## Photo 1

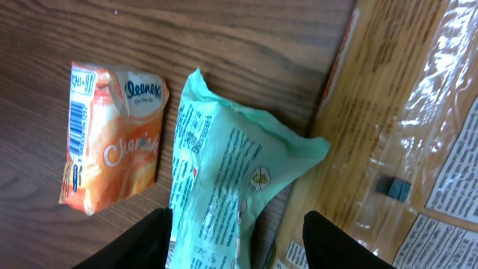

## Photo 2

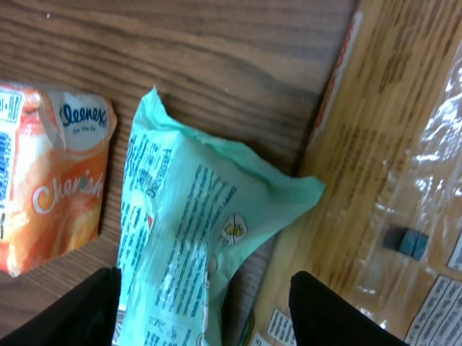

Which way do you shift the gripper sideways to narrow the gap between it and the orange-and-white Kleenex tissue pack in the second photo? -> Left
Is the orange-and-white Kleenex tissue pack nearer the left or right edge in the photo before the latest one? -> Left
